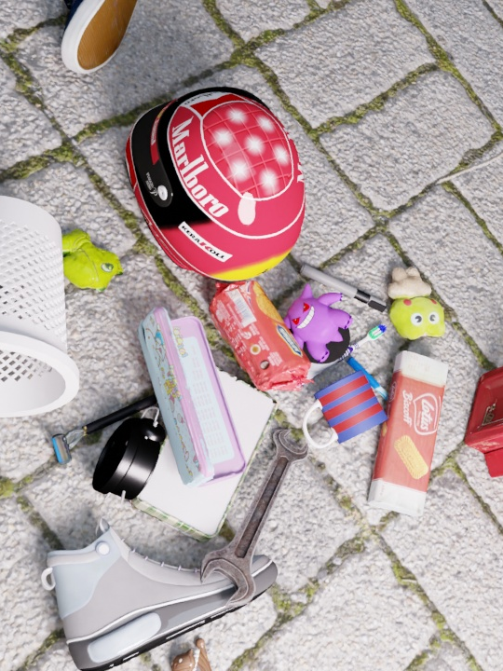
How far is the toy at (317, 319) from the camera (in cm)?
113.8
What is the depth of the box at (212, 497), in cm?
107.5
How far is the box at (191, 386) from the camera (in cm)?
102.0
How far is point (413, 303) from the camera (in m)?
1.253
